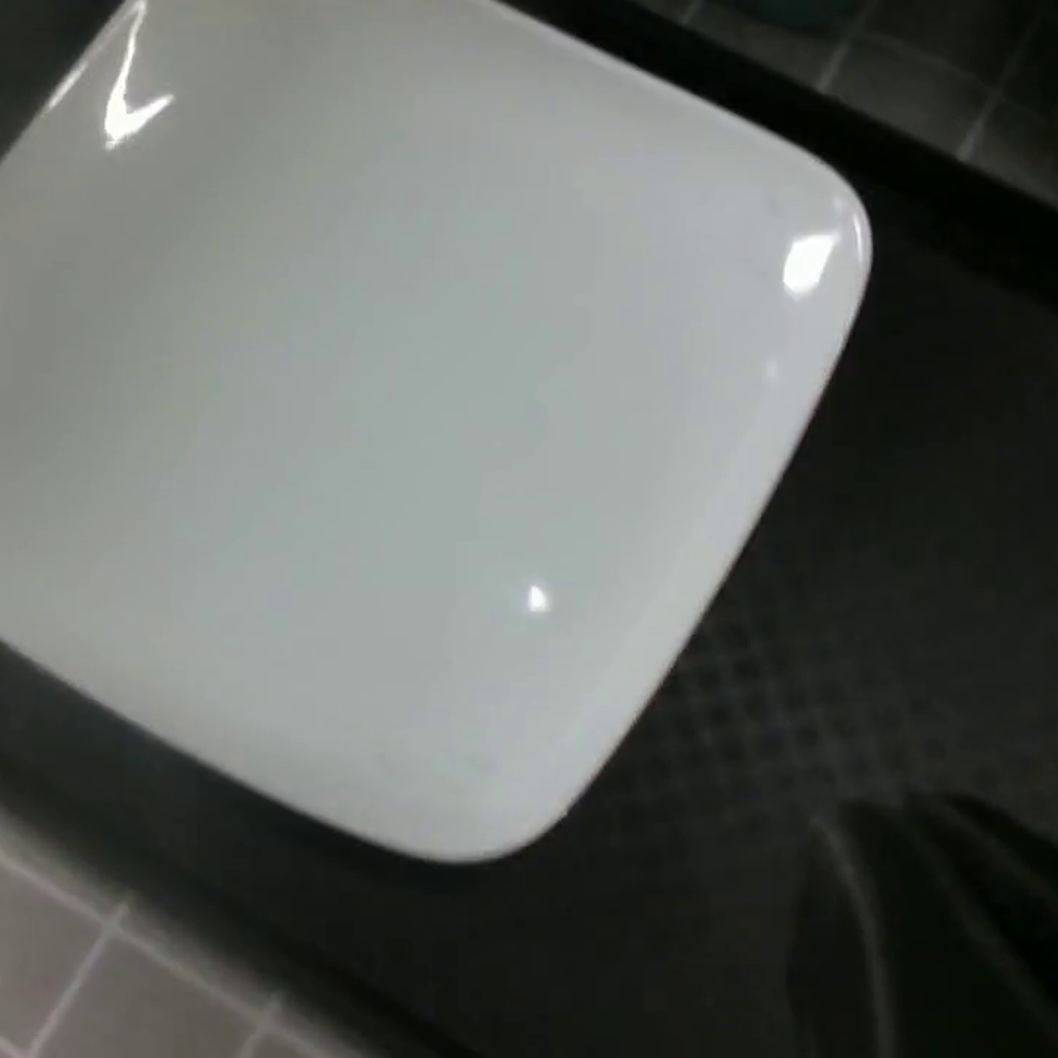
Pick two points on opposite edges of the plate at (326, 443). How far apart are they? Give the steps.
Physical size ≈ 24.3 cm
Edge pixels: (1, 162), (719, 585)
Size in pixels = √((719 - 1)² + (585 - 162)²) = 833 px
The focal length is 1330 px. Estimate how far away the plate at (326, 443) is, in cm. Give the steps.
Depth = focal length · physical size / size in pixels = 1330 · 24.3 / 833 = 38.8 cm
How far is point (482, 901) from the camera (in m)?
0.352
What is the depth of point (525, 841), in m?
0.341
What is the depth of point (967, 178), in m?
0.402
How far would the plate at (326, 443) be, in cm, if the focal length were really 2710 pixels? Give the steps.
Depth = focal length · physical size / size in pixels = 2710 · 24.3 / 833 = 79.1 cm
